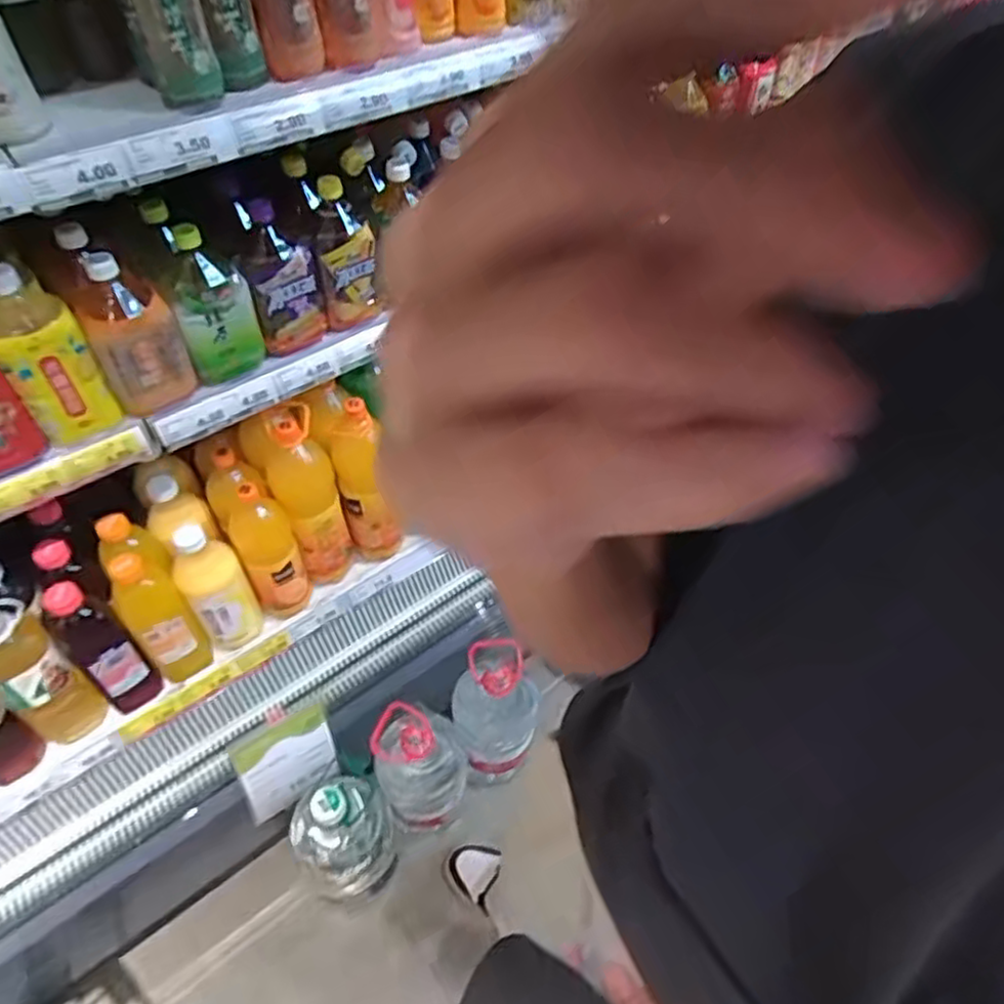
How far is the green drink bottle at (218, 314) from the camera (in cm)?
86.2
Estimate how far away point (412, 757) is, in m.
1.16
